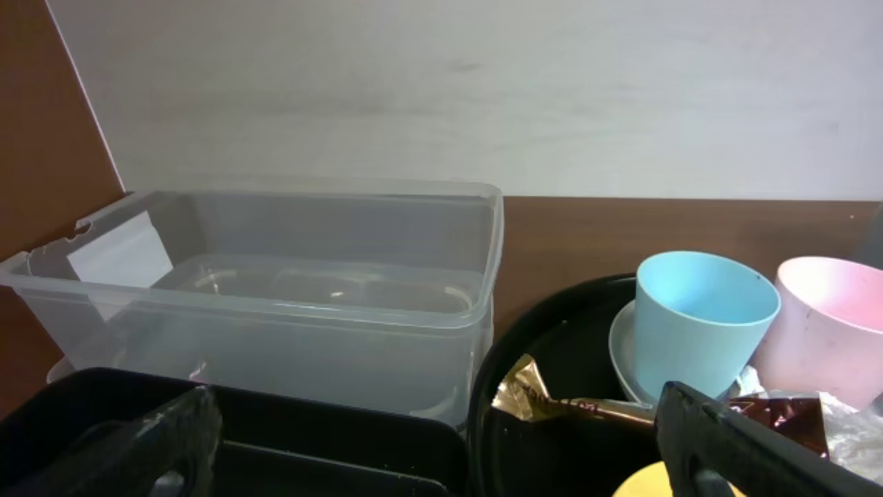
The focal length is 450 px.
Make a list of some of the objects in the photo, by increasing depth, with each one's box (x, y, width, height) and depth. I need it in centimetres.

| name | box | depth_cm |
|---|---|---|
| pink cup | [752, 257, 131, 152] | 24.5 |
| brown snack wrapper | [491, 355, 337, 102] | 29.3 |
| light blue cup | [635, 251, 146, 148] | 29.4 |
| white bowl | [608, 301, 49, 105] | 35.2 |
| black round tray | [468, 275, 193, 222] | 37.1 |
| clear plastic container | [0, 181, 502, 246] | 41.9 |

